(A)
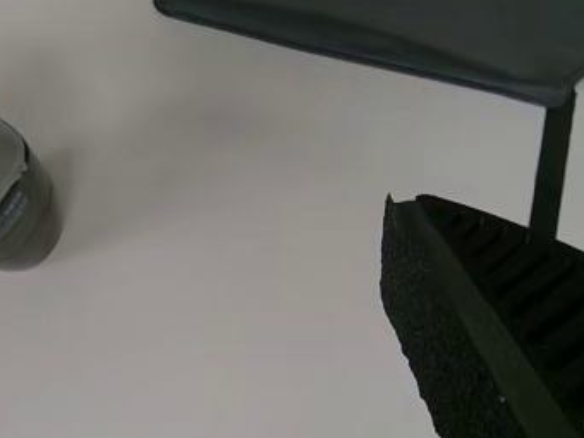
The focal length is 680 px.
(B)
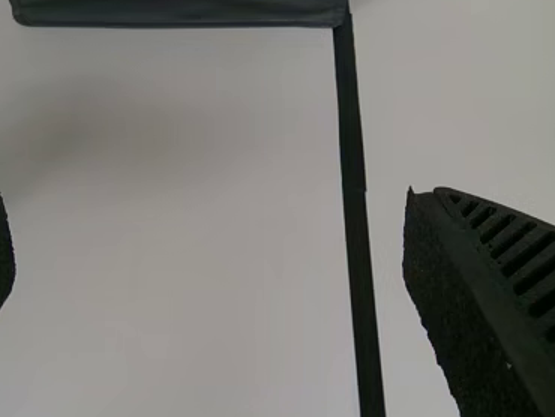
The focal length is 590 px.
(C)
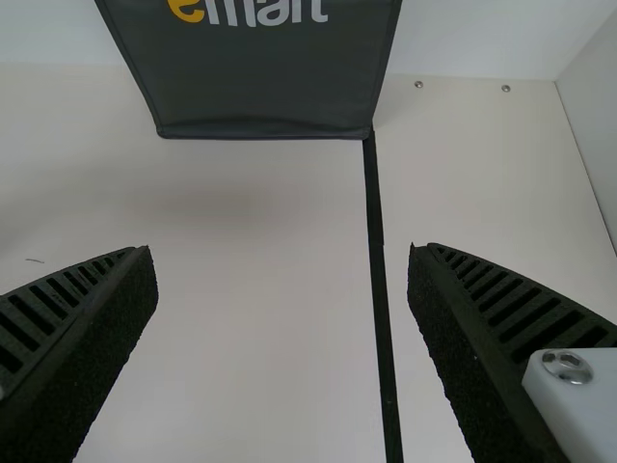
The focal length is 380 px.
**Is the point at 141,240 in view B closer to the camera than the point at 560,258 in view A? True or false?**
False.

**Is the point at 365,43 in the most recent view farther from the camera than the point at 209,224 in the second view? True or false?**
False.

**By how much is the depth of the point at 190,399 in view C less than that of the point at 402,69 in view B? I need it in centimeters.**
13.3

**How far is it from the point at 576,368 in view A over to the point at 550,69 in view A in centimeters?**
41.0

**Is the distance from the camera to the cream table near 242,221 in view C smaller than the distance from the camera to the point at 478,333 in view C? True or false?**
False.

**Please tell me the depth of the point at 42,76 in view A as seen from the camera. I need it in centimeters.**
45.3

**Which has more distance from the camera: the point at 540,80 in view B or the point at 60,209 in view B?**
point at 540,80 in view B

